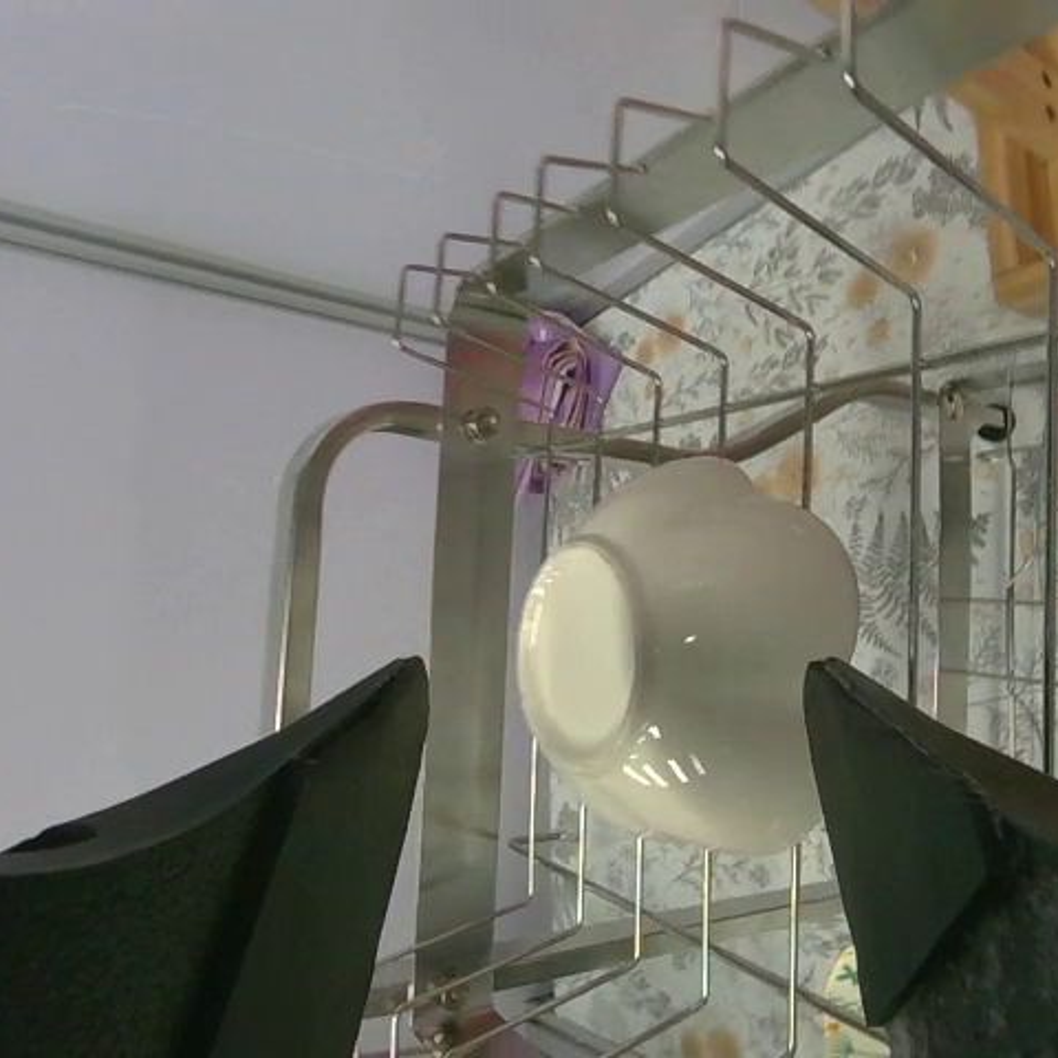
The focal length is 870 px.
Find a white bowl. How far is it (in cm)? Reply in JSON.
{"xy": [677, 622], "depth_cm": 18.7}
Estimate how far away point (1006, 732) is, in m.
0.503
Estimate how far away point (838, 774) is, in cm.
10.2
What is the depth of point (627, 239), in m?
0.242
